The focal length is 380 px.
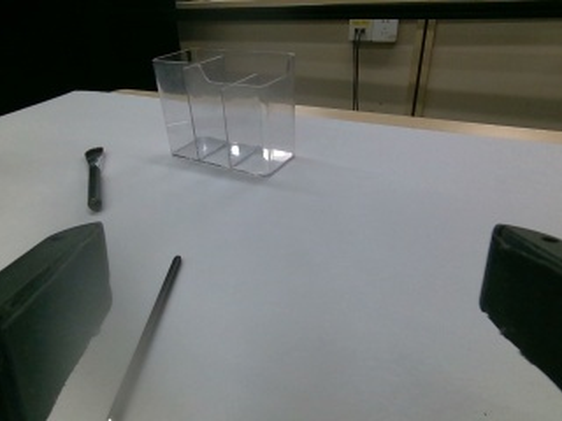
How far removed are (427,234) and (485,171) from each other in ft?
0.402

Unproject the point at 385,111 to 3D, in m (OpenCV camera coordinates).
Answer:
(0.413, -0.395, 1.539)

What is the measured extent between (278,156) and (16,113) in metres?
0.474

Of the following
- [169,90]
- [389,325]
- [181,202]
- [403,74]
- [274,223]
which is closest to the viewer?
[389,325]

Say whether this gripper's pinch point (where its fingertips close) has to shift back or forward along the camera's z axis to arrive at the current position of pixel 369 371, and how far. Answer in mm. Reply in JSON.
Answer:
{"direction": "forward", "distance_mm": 72}

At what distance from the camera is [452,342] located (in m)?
0.197

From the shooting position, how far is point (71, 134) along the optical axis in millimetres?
481

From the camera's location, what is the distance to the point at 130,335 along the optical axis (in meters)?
0.205

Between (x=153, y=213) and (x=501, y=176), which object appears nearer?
(x=153, y=213)

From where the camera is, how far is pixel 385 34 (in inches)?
54.62

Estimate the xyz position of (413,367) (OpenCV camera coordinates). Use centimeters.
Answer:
(6.3, 7.5, 18.5)

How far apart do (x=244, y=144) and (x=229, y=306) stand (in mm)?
172

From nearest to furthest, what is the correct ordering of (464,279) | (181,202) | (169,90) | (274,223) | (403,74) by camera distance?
1. (464,279)
2. (274,223)
3. (181,202)
4. (169,90)
5. (403,74)

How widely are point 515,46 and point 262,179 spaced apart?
4.261 ft

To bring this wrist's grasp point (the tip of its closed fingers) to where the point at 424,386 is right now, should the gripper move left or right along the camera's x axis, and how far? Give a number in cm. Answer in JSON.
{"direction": "right", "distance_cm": 6.3}

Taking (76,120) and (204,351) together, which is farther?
(76,120)

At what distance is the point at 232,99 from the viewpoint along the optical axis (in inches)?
12.96

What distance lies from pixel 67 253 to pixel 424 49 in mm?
1532

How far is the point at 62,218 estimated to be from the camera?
310mm

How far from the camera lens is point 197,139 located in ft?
1.234

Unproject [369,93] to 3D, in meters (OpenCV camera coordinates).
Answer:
(0.348, -0.462, 1.527)

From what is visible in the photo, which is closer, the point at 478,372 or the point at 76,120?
the point at 478,372

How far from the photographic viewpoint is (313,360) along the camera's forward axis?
0.190 metres

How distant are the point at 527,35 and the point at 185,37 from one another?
129.0 cm

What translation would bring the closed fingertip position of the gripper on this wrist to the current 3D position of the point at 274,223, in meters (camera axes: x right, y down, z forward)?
(-0.007, 0.004, 0.180)

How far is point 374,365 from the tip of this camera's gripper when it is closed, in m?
0.110

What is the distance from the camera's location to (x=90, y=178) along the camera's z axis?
351 millimetres
